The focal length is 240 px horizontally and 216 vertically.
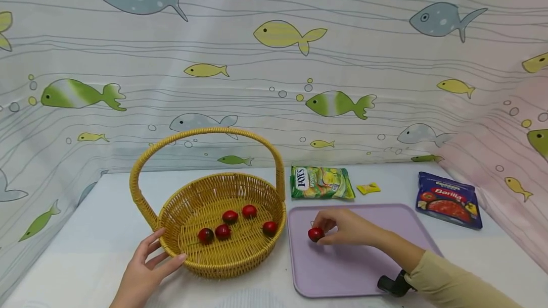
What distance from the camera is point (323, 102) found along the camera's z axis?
583mm

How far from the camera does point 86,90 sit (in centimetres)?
52.6

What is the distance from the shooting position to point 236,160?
0.677 m

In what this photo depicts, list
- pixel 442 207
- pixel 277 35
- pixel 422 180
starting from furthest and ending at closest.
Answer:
pixel 422 180 → pixel 442 207 → pixel 277 35

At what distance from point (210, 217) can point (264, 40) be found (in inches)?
17.42

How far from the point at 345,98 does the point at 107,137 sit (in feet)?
1.955

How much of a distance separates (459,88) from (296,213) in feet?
1.659

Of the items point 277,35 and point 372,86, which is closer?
point 277,35

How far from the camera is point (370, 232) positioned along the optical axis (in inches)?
15.59

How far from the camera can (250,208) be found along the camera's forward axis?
1.767ft

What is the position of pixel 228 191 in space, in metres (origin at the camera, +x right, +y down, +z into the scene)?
(-0.115, 0.104, 0.588)

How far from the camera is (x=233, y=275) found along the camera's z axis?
1.413ft

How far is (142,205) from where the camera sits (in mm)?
381

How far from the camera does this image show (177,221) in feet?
1.689

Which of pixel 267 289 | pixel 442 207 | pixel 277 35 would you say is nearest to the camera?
pixel 267 289

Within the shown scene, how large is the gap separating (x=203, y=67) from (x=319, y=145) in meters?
0.352

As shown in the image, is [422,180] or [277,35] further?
[422,180]

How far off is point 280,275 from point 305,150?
1.166 feet

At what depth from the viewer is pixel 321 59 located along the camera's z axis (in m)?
0.531

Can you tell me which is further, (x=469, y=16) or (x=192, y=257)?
(x=469, y=16)

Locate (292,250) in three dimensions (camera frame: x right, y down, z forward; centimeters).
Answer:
(3.7, 22.1, 47.8)

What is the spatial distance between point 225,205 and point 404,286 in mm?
396

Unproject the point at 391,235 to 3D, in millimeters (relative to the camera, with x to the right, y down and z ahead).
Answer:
(194, 149, 384)
